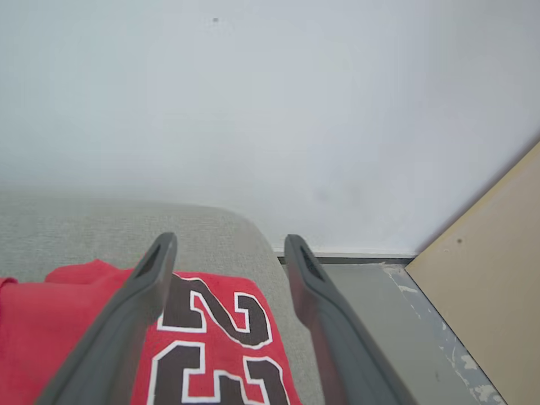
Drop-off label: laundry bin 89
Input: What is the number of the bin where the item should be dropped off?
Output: Bin 89
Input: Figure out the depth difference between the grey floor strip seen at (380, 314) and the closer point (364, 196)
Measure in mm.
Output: approx. 243mm
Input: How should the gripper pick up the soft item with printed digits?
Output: Pinch a raised fold of the fabric gently and lift it slowly so it doesn't snag or slip.
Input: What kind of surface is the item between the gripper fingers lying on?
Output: It is lying on a grey, fabric-like surface with a rounded corner.
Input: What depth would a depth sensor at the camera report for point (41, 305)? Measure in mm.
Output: approx. 163mm
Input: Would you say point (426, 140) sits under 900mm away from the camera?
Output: yes
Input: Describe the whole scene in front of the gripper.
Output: Two dark gripper fingers point toward a piece of red cloth with black-and-white numbers, which rests on a grey textured surface. Behind it is a plain pale wall. On the right are a smooth grey area with scuffed, pale marks and a tan panel set at an angle.
